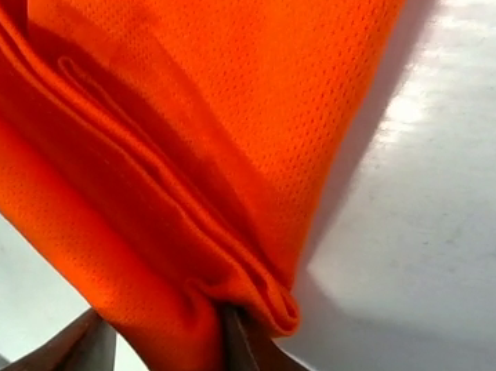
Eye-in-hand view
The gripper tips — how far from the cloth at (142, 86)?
Estimated at 61 mm.

